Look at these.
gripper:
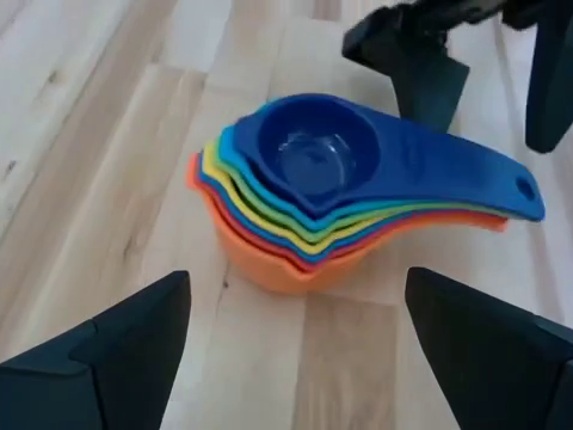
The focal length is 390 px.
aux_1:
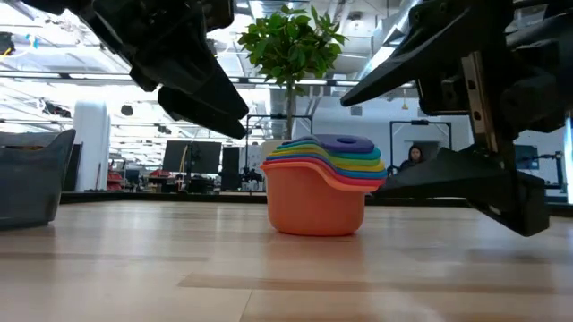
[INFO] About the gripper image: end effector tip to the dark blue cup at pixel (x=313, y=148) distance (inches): 3.1
